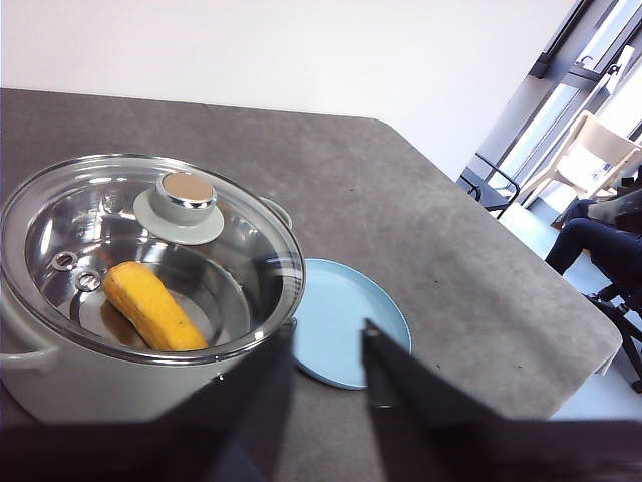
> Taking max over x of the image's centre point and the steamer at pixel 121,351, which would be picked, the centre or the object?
The centre.
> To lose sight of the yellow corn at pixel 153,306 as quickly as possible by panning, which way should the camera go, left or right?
Right.
